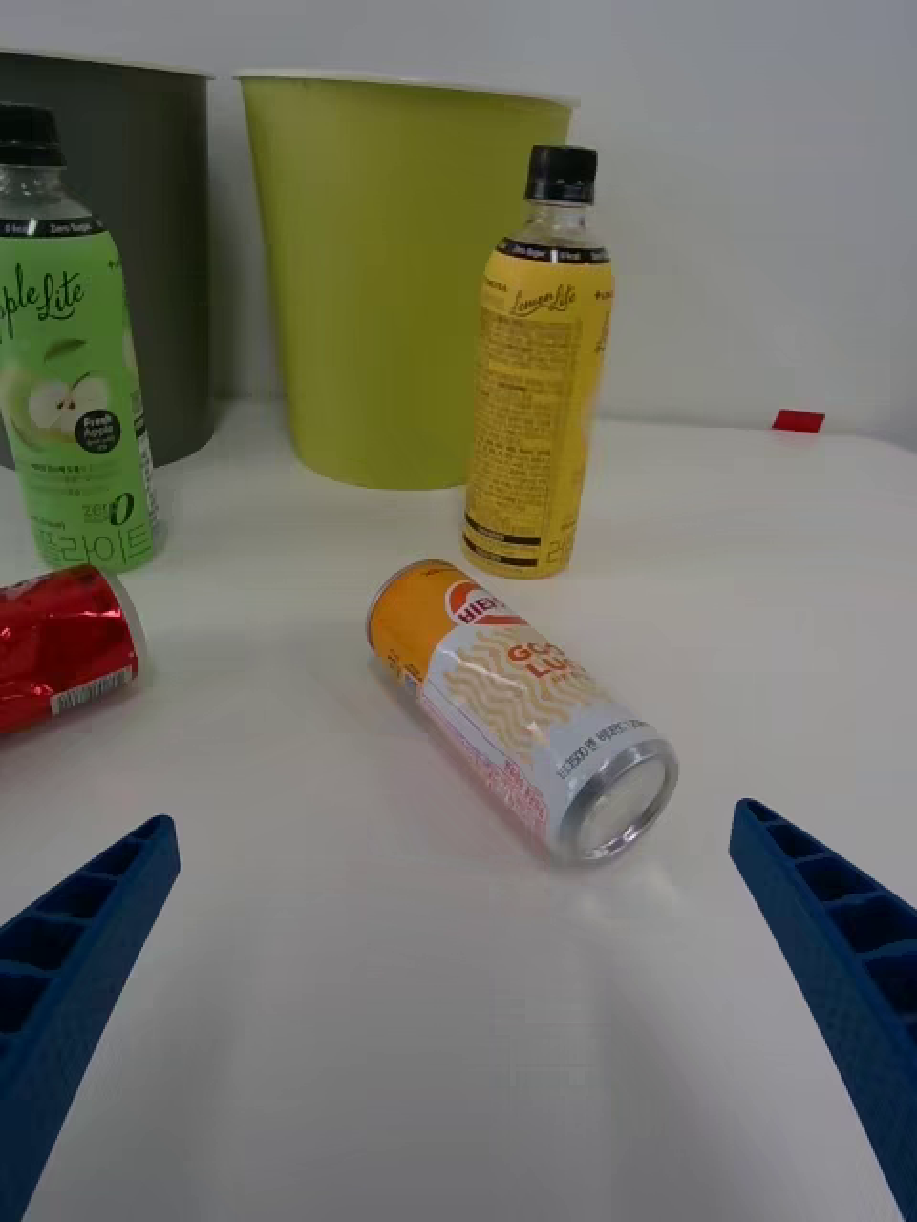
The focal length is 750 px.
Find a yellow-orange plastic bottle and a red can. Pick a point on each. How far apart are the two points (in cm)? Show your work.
Yellow-orange plastic bottle: at (539, 373), depth ≈ 35.3 cm
Red can: at (58, 650), depth ≈ 28.0 cm
Gap in the image plane ≈ 22.8 cm
Depth gap = 35.3 - 28.0 = 7.3 cm
Straight-line distance = √(gap in the image plane² + depth gap²) = √(22.8² + 7.3²) = 23.9 cm
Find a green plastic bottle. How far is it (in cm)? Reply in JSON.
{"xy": [73, 392], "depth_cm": 33.8}
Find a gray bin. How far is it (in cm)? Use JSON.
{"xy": [134, 249], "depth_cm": 43.6}
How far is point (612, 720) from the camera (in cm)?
24.0
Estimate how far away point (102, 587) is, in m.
0.29
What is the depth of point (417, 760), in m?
0.29
